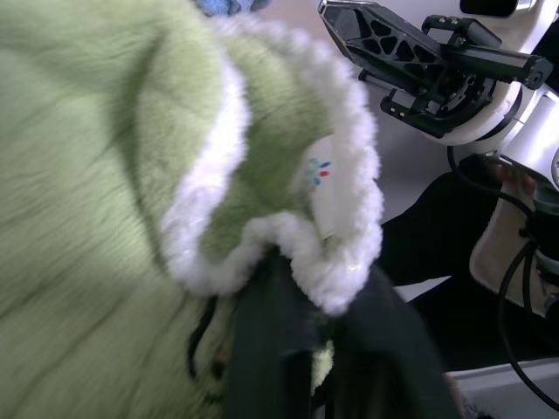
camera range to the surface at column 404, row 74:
18.0 cm
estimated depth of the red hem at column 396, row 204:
no red hem visible
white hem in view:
yes
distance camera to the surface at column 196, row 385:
7.2 cm
